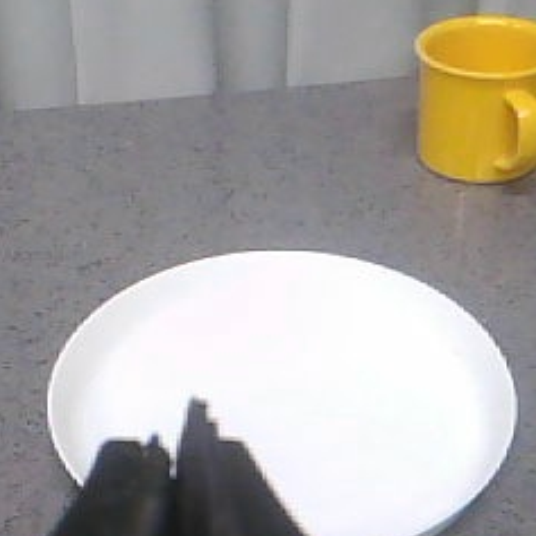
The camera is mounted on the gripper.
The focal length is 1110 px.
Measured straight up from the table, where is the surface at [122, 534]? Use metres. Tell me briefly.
It's 0.242 m up.
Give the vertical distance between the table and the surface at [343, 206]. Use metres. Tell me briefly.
Its height is 0.000 m.
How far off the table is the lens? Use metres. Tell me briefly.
It's 0.313 m up.
